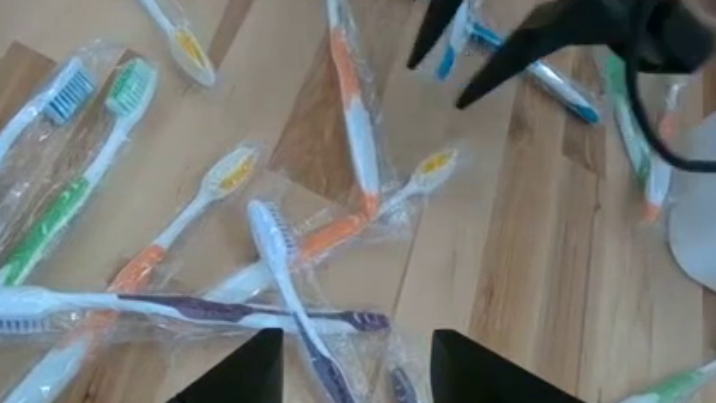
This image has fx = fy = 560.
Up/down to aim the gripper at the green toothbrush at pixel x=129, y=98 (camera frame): up
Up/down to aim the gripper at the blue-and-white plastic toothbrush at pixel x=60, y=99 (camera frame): up
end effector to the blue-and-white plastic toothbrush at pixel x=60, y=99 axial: 0.157 m
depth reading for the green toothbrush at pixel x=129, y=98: 0.254 m
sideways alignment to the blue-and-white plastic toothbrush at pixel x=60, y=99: 0.120 m left
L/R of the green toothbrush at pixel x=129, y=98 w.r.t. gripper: left
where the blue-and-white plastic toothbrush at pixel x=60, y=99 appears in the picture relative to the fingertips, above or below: above
